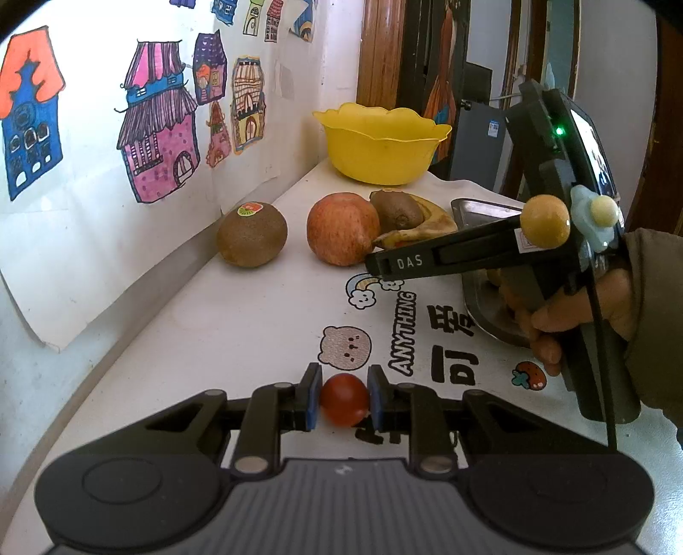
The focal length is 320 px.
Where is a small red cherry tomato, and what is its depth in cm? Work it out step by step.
Position in the image: (344, 401)
Endpoints: (344, 372), (344, 427)
Size in pixels = 427 - 372 = 55 px
True size: about 2.4 cm
Depth = focal length * true size / size in pixels = 320 * 2.4 / 55 = 14.0 cm
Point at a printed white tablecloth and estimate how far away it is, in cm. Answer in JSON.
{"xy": [256, 333], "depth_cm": 19.5}
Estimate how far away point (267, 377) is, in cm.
16.9
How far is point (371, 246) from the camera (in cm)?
25.9
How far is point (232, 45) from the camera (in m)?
0.204
